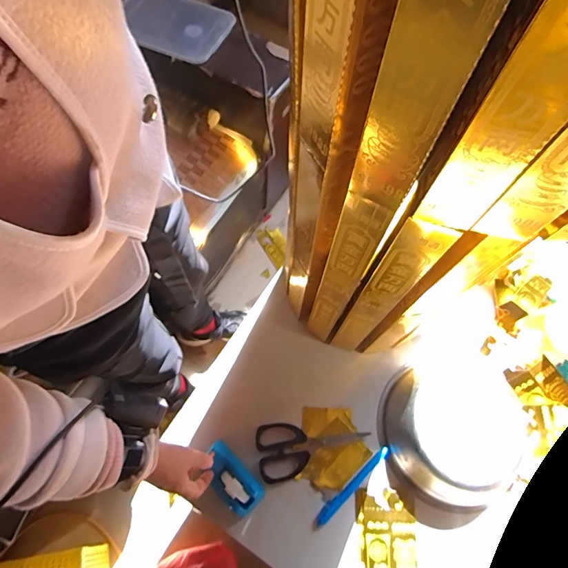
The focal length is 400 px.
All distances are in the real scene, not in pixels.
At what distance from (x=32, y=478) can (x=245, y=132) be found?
1.01m

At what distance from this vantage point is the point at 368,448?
66.3 centimetres

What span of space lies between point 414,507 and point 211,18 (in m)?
1.23

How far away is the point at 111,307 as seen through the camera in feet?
1.38

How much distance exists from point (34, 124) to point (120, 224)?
0.13 metres

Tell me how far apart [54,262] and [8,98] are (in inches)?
3.27

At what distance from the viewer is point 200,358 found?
48.60 inches

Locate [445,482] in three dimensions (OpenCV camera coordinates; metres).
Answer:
(0.249, 0.306, 0.611)

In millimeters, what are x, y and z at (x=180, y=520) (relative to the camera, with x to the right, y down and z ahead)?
(-308, 703, 1175)

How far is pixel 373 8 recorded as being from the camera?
7.84 inches

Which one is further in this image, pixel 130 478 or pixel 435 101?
pixel 130 478

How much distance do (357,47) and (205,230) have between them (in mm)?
916

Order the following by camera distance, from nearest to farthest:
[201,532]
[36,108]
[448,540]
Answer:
1. [36,108]
2. [448,540]
3. [201,532]

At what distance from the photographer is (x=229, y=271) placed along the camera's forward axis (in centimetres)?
135.4

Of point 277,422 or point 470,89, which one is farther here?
point 277,422

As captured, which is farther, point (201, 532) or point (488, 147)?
point (201, 532)

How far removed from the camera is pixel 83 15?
0.676ft

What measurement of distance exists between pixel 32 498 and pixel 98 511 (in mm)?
879

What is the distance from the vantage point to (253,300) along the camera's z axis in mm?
1318

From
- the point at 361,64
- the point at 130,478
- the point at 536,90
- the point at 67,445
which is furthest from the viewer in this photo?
the point at 130,478

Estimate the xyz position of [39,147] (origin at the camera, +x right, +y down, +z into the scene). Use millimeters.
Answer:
(-132, -74, 214)

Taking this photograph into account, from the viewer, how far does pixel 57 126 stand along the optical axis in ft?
0.71

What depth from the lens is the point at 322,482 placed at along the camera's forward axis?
25.05 inches
